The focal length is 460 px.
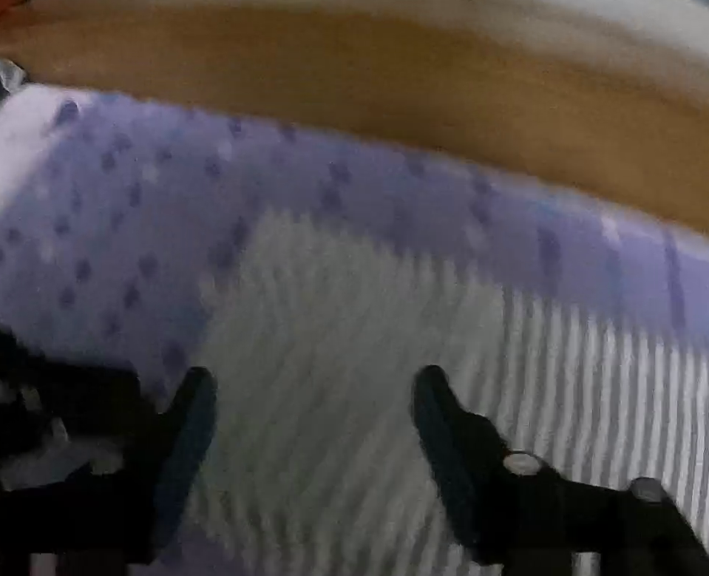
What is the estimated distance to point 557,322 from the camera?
19.9 cm

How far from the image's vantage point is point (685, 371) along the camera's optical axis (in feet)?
0.59

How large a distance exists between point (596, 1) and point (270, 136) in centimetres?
25.6

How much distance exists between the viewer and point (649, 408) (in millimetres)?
170

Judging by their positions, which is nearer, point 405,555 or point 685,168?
point 405,555

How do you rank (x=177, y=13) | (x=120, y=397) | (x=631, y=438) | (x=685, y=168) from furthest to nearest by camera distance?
(x=177, y=13), (x=685, y=168), (x=631, y=438), (x=120, y=397)

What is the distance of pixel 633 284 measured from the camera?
0.686ft

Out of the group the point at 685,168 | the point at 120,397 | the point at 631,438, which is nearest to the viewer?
the point at 120,397

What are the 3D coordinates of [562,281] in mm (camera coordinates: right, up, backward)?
(104, 2, -211)

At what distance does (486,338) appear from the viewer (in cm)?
19.6

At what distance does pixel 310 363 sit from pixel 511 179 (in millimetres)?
158

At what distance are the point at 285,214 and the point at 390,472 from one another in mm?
143

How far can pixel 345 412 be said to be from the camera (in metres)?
0.18

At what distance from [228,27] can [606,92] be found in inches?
9.30

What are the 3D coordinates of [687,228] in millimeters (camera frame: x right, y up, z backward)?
(214, 33, -231)

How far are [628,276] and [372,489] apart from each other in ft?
0.55

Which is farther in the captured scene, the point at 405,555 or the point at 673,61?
the point at 673,61

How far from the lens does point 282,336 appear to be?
200 mm

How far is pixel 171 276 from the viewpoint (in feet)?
0.71

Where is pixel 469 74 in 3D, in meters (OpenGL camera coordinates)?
(0.067, 0.118, -0.229)

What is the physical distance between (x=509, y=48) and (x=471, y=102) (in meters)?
0.04

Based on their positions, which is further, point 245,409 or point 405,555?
point 245,409

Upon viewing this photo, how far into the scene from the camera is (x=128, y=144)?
282 millimetres
